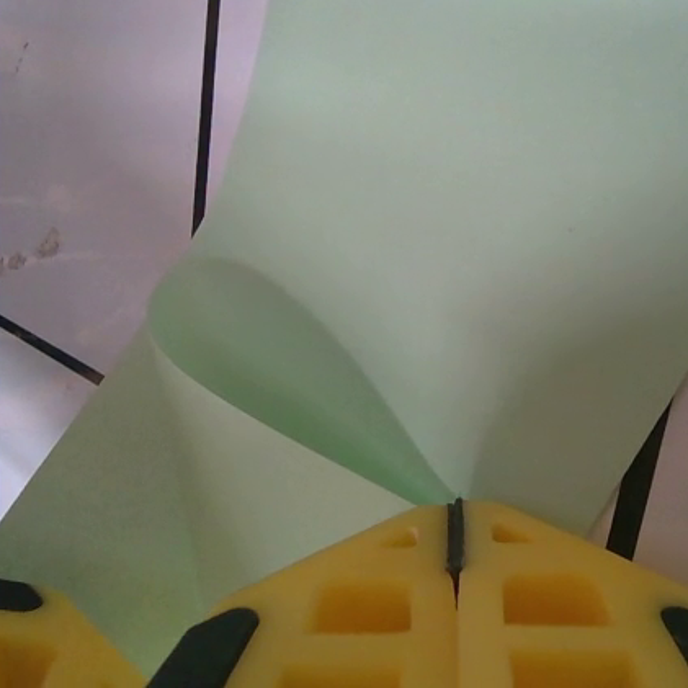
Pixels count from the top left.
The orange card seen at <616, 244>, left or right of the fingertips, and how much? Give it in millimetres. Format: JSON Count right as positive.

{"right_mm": null}

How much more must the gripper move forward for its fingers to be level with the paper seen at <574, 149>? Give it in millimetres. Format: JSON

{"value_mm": 21}

